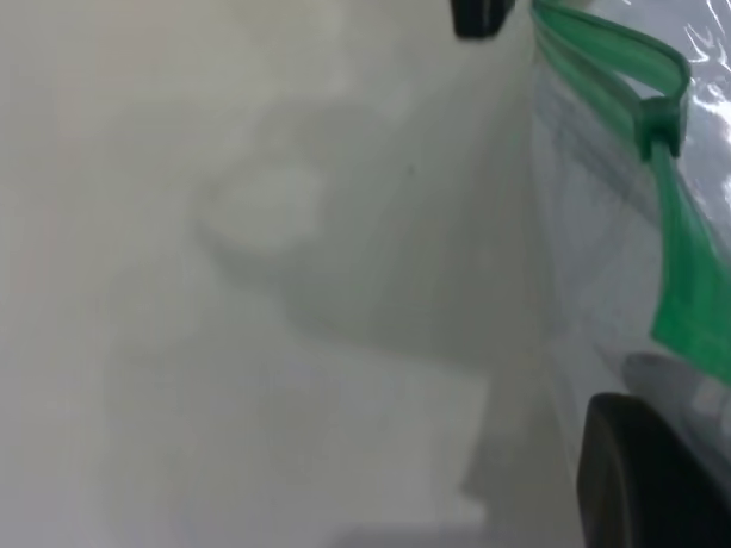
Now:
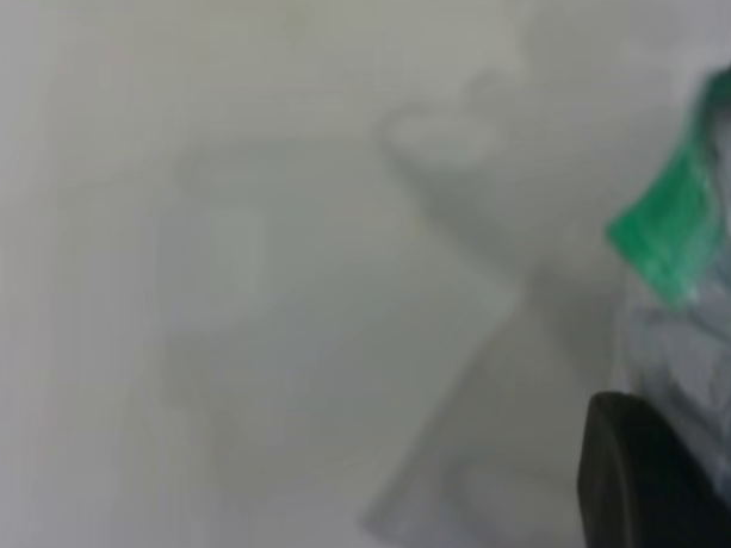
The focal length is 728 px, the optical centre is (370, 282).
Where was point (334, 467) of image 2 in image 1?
out of view
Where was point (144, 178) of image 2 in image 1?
out of view
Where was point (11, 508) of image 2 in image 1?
out of view
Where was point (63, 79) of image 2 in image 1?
out of view
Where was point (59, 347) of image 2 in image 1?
out of view
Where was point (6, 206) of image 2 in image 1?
out of view
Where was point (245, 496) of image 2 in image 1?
out of view
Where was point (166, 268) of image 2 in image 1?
out of view
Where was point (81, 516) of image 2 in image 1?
out of view
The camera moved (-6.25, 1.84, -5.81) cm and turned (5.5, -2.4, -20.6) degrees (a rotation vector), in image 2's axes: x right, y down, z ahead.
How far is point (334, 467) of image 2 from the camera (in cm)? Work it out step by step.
Same point in image 1: out of view, so can't triangulate
Depth ~ 27.1 cm
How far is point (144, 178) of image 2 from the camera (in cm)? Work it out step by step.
Same point in image 1: out of view, so can't triangulate
Depth ~ 30.9 cm
